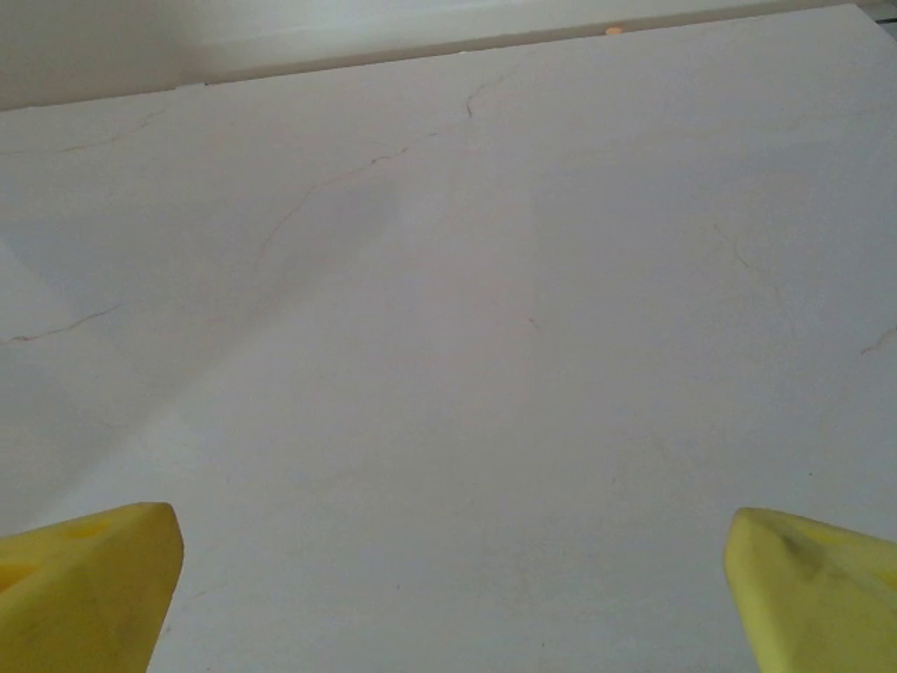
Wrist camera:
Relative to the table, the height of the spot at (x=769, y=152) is 0 mm.
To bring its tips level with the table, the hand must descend 71 mm.
